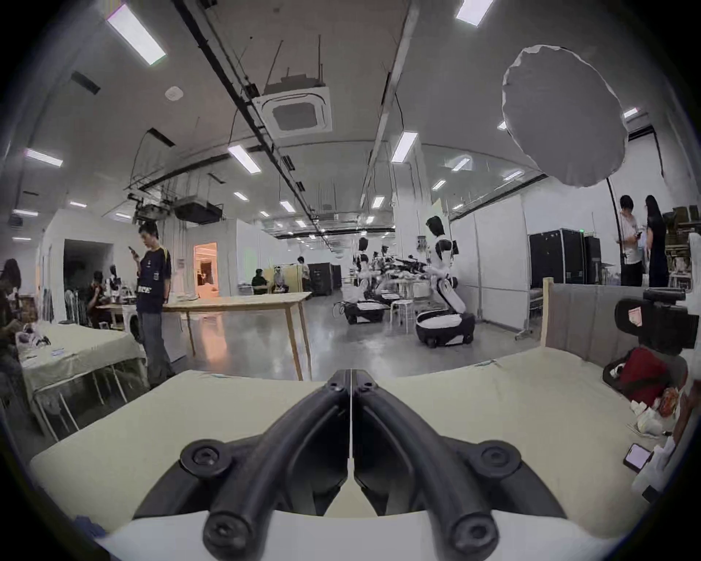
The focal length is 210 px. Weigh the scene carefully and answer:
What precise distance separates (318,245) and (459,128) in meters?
6.639

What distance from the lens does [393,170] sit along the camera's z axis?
5.630 m

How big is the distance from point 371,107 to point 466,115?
271.6 cm

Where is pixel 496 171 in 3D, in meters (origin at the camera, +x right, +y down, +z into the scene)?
(6.012, -4.520, 6.389)

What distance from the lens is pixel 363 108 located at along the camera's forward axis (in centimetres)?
407.8

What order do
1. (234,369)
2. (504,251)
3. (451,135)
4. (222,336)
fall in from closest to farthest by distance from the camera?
(234,369), (504,251), (222,336), (451,135)

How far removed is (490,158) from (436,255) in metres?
6.997

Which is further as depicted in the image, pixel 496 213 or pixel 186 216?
pixel 186 216

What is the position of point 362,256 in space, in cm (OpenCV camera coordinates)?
(20.7, -41.9, 357.5)

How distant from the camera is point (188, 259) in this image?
6.040 metres

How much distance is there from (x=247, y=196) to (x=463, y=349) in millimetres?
8960

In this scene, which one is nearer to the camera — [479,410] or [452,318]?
[479,410]

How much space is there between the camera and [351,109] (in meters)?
4.106

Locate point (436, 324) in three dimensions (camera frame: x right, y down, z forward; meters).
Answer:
(0.966, 0.487, 2.193)

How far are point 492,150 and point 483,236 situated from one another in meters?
5.610

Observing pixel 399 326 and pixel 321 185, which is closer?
pixel 399 326

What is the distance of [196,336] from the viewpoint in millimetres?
2977

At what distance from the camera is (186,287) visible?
6023 millimetres

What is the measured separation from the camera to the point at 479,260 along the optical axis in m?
2.881

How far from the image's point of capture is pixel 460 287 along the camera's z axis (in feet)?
11.481

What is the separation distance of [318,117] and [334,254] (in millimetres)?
5924

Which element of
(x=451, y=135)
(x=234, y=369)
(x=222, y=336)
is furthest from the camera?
(x=451, y=135)

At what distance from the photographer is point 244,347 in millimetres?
2629
